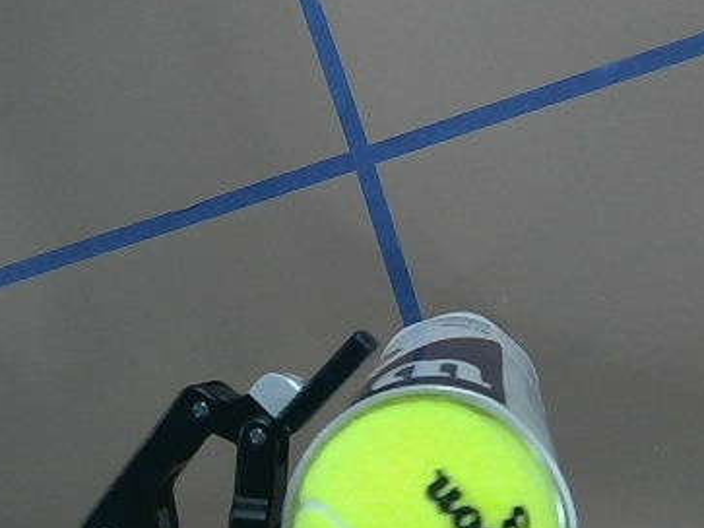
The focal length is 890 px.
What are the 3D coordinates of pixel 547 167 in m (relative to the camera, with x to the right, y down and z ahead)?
(0.094, -0.046, 0.429)

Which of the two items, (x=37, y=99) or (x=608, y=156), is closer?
(x=608, y=156)

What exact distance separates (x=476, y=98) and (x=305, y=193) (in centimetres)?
9.7

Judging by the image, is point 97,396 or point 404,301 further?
point 97,396

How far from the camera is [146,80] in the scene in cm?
46.2

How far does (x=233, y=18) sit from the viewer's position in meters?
0.45

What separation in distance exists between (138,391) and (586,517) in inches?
9.17

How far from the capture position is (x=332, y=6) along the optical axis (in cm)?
44.3

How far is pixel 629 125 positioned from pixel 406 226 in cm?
11.6

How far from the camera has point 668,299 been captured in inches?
16.68

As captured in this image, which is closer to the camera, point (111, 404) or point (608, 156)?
point (608, 156)

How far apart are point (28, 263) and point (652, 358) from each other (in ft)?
1.06

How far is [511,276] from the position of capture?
0.44m

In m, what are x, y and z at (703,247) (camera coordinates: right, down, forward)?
(0.164, -0.008, 0.419)

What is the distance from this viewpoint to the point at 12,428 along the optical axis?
48.7 cm

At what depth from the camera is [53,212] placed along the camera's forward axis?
0.47m

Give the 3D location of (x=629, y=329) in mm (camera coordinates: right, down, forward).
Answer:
(131, 30, 428)

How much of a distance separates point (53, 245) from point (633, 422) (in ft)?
1.01

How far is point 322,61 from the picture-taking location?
0.45 m

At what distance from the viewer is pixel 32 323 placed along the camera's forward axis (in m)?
0.48

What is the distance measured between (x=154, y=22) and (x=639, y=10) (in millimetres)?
243
